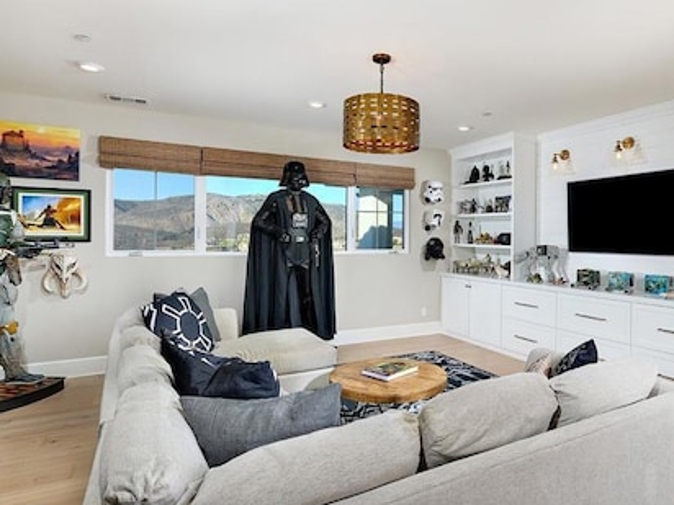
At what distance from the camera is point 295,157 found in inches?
210

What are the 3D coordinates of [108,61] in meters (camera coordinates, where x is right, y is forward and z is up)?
(-1.47, 3.42, 1.27)

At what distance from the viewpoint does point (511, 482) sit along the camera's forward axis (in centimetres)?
140

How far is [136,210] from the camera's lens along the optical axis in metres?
4.88

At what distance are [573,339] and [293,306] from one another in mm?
2669

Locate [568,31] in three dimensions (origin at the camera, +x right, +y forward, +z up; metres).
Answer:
(1.28, 2.50, 1.22)

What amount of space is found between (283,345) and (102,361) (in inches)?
79.4

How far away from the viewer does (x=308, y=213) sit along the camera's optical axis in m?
4.92

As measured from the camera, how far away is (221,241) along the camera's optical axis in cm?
518

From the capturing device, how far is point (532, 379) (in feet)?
5.54

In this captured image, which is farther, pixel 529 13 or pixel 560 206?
pixel 560 206

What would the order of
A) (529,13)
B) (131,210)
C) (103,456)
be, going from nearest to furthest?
1. (103,456)
2. (529,13)
3. (131,210)

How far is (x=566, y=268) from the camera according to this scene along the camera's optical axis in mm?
4819

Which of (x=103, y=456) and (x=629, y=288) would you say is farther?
(x=629, y=288)

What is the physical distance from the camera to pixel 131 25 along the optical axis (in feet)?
9.22

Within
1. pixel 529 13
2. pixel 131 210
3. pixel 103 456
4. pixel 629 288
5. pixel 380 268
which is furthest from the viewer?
pixel 380 268

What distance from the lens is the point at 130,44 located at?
3.11 m

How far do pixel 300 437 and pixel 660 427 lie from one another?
138 centimetres

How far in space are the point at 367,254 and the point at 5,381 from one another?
3.43 metres

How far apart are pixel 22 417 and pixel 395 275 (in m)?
3.68

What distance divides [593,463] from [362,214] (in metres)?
4.42

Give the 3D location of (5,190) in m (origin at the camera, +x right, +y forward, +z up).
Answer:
(-2.45, 4.04, 0.48)

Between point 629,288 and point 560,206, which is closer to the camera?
point 629,288
